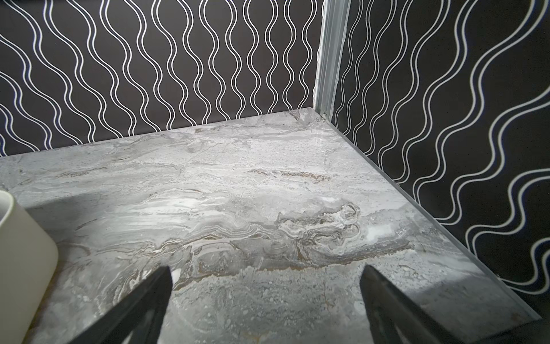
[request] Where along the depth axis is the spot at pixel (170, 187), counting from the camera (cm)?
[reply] 28.3 centimetres.
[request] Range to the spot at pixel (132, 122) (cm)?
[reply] 42.8 centimetres.
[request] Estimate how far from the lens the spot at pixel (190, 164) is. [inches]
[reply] 12.8 inches.
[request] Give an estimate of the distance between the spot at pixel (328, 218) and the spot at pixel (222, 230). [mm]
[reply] 128 millimetres.
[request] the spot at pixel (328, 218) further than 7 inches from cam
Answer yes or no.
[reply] Yes.
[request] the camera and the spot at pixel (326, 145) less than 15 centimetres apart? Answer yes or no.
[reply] No.
